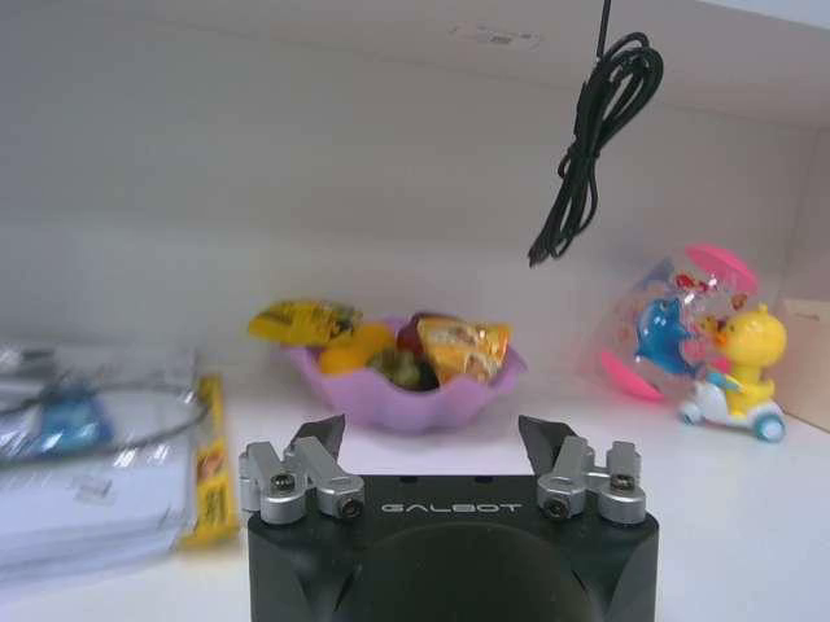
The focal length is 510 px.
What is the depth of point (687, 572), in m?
0.272
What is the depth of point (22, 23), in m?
0.434
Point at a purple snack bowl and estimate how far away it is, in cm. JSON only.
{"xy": [361, 394], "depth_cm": 37.8}
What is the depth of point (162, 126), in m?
0.473
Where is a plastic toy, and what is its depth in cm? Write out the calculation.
Location: (735, 398)
Edge pixels: (731, 425), (759, 306)
Apparent span = √((759 − 731)² + (425 − 306)²) = 122 px
True span ≈ 11.6 cm
Distance = focal length × true span / apparent span = 510 × 11.6 / 122 = 48.5 cm
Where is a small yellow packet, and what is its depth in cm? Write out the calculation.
Location: (289, 323)
Edge pixels: (252, 320), (356, 325)
Apparent span = √((356 − 252)² + (325 − 320)²) = 104 px
True span ≈ 8.8 cm
Distance = focal length × true span / apparent span = 510 × 8.8 / 104 = 43.2 cm
